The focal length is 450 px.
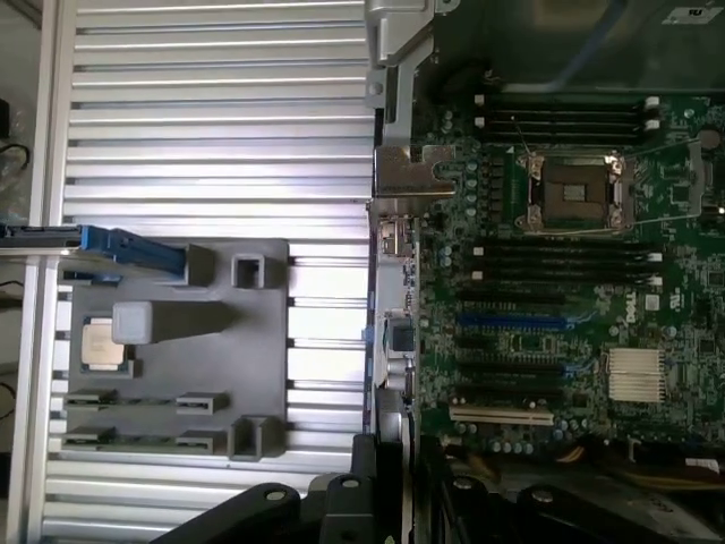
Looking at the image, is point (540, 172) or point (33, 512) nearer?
point (540, 172)

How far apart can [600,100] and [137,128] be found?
44.9cm

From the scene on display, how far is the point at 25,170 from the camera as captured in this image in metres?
1.213

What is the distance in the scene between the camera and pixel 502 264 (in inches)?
15.46

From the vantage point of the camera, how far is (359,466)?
0.109m

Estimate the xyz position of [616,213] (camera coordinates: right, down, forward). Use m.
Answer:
(0.222, -0.056, 0.385)

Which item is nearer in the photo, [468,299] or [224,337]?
[468,299]

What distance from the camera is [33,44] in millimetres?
1263

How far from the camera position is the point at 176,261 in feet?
1.250

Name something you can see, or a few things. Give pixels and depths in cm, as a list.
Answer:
- motherboard [566, 294]: 38.8 cm

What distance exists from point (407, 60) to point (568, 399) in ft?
0.991

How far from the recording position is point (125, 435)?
423 millimetres

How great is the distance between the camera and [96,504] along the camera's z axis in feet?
1.424

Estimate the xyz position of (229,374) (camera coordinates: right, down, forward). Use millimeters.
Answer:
(-125, 92, 422)

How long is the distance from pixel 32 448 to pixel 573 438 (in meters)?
0.519

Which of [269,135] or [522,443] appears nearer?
[522,443]

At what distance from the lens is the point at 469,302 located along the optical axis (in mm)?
395

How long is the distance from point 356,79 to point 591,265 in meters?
0.282
